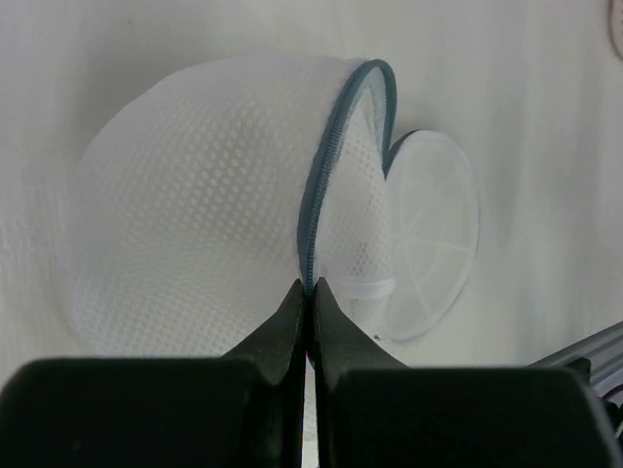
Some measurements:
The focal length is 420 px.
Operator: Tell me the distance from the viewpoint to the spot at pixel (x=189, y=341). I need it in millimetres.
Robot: About 165 millimetres.
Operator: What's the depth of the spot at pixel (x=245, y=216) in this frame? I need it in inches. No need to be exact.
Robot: About 6 inches.
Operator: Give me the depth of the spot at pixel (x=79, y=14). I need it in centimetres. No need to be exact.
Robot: About 19 centimetres.
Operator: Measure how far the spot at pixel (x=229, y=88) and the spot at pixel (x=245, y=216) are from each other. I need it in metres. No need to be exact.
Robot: About 0.04 metres.
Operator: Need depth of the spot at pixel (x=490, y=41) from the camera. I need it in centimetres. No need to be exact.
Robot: About 37 centimetres.
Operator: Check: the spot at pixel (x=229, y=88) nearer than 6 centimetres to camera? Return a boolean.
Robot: False
